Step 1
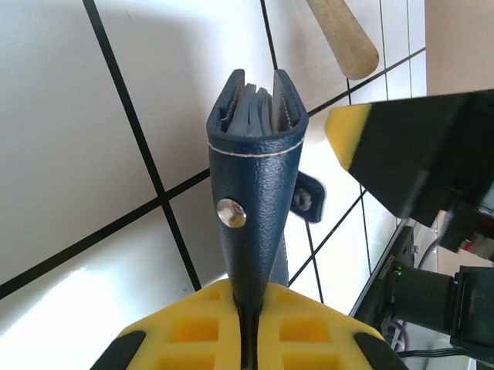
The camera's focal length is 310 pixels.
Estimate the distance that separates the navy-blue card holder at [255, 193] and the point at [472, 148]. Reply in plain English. About 0.118 metres apart.
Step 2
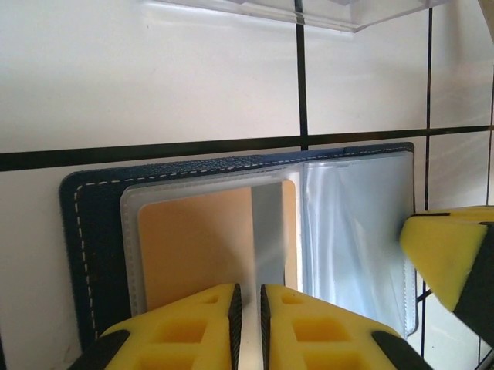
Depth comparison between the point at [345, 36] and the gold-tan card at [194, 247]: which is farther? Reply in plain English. I think the point at [345, 36].
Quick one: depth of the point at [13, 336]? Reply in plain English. It's 0.070 metres away.
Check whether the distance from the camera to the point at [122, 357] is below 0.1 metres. yes
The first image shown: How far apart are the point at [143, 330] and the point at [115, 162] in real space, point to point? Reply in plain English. Estimated: 0.068 metres.
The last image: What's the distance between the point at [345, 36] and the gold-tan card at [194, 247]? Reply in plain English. Estimated: 0.104 metres.
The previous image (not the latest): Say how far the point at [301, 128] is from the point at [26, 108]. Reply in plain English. About 0.085 metres apart.
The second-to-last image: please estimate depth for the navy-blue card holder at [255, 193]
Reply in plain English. 0.057 metres.
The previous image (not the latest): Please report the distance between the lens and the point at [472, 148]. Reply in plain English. Estimated at 0.127 metres.
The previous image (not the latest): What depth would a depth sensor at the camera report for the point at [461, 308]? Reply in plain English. Looks like 0.295 metres.
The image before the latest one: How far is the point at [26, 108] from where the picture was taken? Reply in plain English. It's roughly 0.091 metres from the lens.
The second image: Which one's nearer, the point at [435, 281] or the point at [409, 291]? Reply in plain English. The point at [435, 281] sits closer.
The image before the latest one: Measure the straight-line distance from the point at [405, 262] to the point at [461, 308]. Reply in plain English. I'd say 0.114 metres.
